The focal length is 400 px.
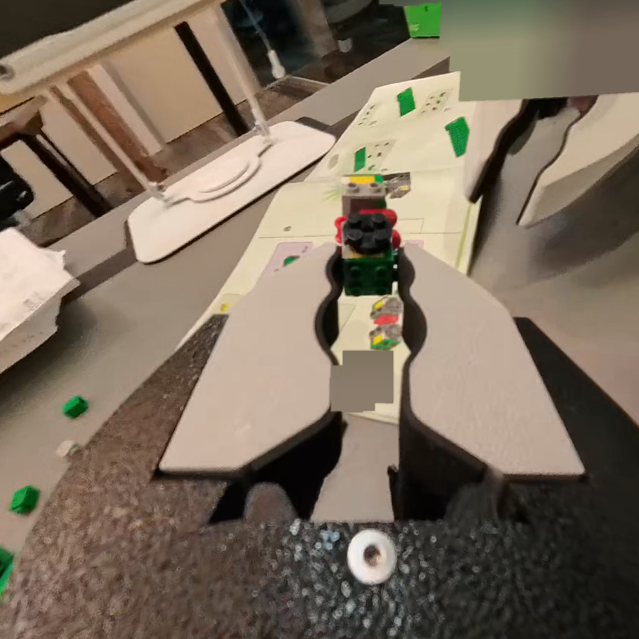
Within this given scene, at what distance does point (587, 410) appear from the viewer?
0.229ft

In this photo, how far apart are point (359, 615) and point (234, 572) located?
0.02 meters

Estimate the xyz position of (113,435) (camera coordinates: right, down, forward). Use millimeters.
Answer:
(-34, 19, 75)

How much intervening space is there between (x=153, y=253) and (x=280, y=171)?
0.475 ft

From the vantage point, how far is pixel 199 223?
398mm

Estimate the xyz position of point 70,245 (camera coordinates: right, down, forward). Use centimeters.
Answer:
(-29.5, -9.4, 51.9)

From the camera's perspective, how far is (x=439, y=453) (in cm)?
7.0

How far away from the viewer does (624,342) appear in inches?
6.02

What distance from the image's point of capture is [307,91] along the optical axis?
2998 mm

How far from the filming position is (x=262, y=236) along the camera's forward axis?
320 millimetres

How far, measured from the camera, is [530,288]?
0.19 meters

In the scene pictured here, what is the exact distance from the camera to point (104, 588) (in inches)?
2.26

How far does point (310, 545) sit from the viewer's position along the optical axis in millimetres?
55

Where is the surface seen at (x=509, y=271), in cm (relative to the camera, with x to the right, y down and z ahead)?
(10.1, -2.6, 20.1)

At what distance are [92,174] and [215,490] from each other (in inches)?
158.27
